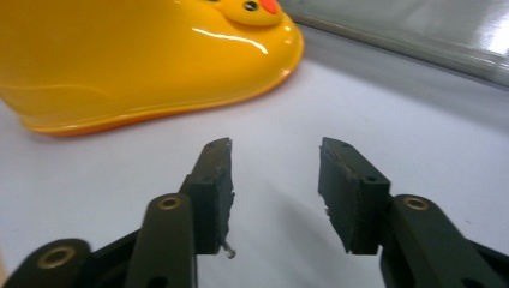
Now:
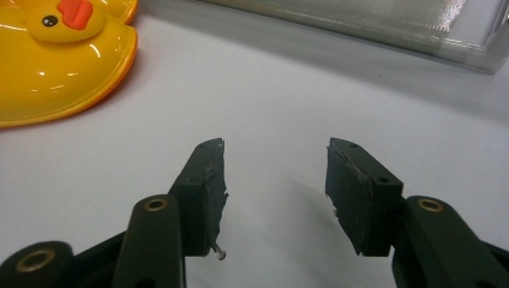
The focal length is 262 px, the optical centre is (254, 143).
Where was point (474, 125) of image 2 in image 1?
out of view
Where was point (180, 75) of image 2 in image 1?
hidden
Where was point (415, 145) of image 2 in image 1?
[467, 166]
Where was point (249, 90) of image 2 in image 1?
[299, 99]
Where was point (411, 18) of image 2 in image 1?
[463, 41]
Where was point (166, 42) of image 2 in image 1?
hidden
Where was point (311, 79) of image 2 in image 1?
[361, 93]
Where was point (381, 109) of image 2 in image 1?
[431, 128]
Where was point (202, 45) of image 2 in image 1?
hidden
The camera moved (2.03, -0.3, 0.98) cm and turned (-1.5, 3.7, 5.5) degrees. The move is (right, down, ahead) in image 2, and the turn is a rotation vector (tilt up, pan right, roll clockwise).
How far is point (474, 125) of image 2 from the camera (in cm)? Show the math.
Match in image 1: out of view, so can't triangulate
Estimated depth: about 13.6 cm
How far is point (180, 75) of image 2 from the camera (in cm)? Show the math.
Match in image 1: hidden, so can't triangulate
Estimated depth: about 19.4 cm
